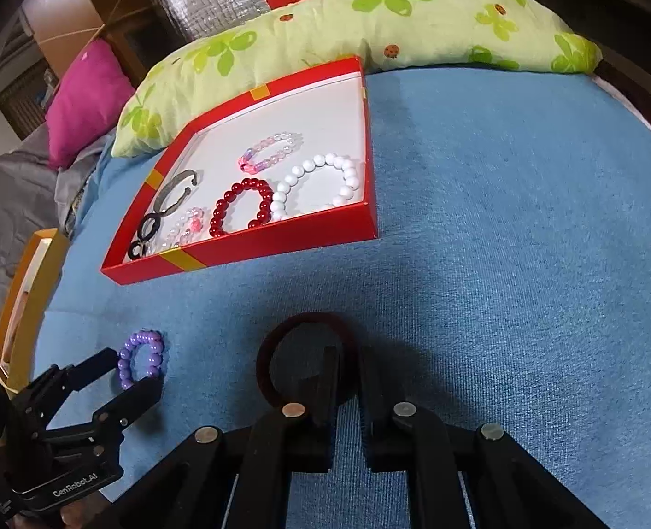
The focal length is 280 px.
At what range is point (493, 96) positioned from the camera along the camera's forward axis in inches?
8.49

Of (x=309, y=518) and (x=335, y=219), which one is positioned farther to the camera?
(x=335, y=219)

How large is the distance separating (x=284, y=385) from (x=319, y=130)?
215 millimetres

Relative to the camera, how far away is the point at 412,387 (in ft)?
0.369

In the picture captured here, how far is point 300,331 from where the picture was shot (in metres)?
0.147

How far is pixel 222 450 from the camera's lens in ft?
0.204

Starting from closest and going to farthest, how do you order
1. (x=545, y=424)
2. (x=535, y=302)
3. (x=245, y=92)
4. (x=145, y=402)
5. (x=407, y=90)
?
(x=545, y=424) < (x=535, y=302) < (x=145, y=402) < (x=407, y=90) < (x=245, y=92)

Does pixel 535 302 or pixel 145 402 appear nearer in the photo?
pixel 535 302

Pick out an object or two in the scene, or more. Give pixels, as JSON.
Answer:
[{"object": "dark red hair tie", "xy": [283, 329]}, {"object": "yellow box", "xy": [25, 300]}]

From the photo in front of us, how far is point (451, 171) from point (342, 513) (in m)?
0.212

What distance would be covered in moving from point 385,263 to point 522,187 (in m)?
0.109

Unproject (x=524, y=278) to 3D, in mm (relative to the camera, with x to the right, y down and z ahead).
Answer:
(102, 6, 120)

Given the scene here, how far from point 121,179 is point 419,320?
0.632 metres

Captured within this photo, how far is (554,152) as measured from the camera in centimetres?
15.6

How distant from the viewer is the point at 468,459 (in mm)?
57

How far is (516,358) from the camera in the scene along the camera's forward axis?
102 millimetres

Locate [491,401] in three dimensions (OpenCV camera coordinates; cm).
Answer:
(7.1, 5.8, 9.7)

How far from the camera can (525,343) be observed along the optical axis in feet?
0.339
